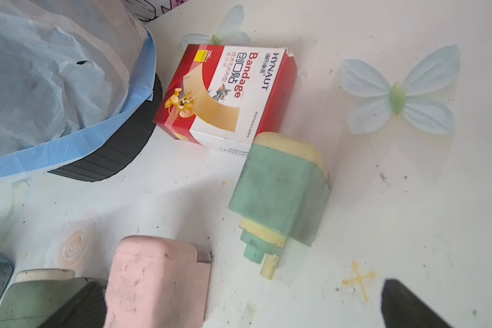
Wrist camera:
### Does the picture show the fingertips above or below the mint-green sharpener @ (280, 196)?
The fingertips appear below the mint-green sharpener @ (280, 196) in the picture.

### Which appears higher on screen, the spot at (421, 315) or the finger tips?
The finger tips are higher in the photo.

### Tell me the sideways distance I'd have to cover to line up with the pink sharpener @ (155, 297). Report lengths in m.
Estimate: 0.062 m left.

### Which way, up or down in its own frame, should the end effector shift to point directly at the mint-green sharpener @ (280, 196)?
The gripper should go down.

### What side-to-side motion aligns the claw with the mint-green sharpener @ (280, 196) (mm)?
Approximately 25 mm right.

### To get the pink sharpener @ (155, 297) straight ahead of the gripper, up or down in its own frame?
You'd move down.

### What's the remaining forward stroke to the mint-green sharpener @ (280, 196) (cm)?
8.9 cm forward.

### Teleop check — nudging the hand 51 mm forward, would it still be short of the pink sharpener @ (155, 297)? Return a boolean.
true

